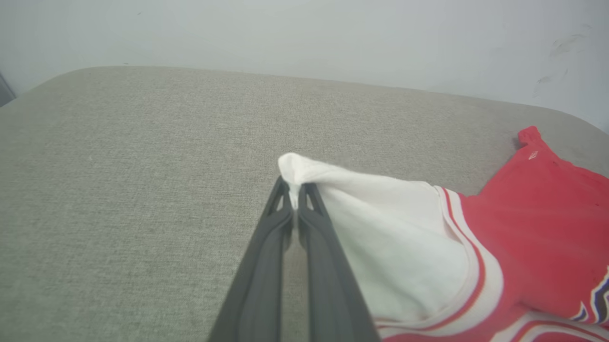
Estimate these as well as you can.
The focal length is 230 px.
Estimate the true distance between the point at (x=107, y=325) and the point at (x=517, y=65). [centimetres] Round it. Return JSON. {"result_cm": 91}
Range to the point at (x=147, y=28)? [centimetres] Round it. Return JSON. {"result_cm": 50}
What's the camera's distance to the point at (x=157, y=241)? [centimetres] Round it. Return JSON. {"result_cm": 16}
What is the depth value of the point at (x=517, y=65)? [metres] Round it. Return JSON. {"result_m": 0.59}
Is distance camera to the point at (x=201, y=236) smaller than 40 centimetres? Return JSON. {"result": true}
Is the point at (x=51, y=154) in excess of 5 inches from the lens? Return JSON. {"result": true}
